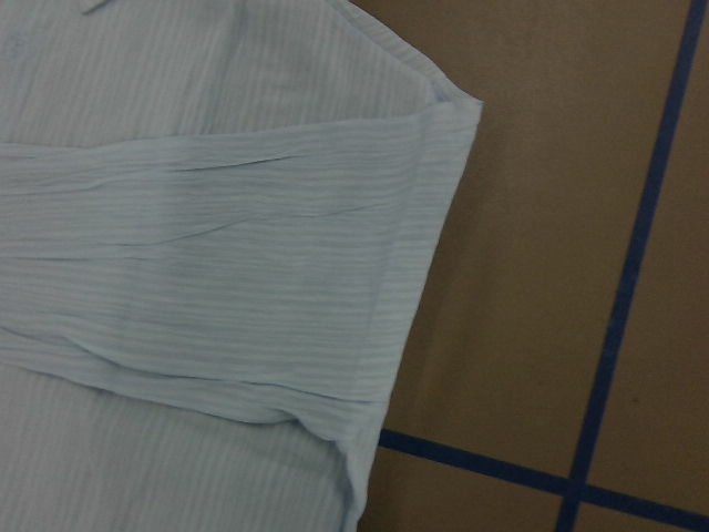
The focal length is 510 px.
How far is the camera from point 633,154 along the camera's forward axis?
300 millimetres

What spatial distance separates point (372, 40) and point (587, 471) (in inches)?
10.82

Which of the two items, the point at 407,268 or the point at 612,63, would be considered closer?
the point at 407,268

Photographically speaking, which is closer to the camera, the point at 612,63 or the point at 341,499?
the point at 341,499

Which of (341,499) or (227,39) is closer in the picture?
(341,499)

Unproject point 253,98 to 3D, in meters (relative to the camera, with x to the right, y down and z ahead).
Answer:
(-0.060, -0.097, 0.297)

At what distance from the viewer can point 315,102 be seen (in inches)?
11.71

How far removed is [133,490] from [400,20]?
30.5cm

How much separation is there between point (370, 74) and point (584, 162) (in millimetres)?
135

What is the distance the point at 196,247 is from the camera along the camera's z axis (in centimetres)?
28.8

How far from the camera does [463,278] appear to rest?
291 mm

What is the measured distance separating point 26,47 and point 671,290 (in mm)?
399

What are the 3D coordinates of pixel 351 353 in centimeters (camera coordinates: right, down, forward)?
(-0.2, 4.8, 27.9)

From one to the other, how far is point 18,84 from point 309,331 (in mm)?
220

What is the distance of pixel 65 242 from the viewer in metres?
0.29

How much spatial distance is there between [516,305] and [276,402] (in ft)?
0.47

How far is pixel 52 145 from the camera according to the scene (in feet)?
0.96

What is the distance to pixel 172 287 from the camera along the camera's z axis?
0.29m

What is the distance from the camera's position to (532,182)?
297 millimetres

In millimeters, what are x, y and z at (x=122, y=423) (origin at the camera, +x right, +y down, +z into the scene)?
(-126, 86, 277)

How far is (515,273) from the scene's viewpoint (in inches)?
11.51
